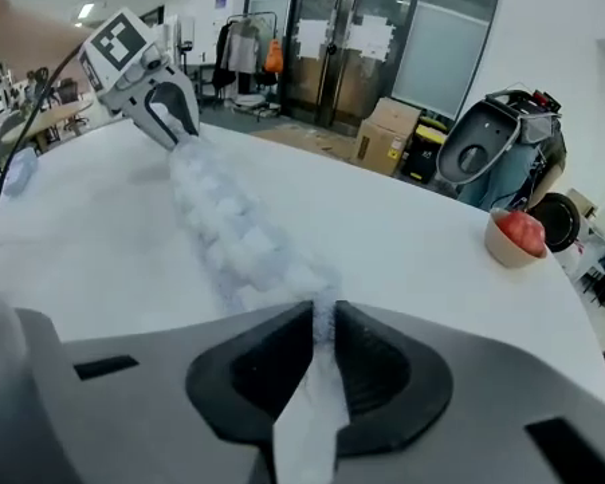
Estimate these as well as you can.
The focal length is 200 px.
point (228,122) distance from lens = 2.56 m
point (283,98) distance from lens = 2.78 m
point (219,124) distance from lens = 2.49 m
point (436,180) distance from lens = 2.05 m
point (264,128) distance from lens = 2.52 m
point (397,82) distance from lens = 1.88 m
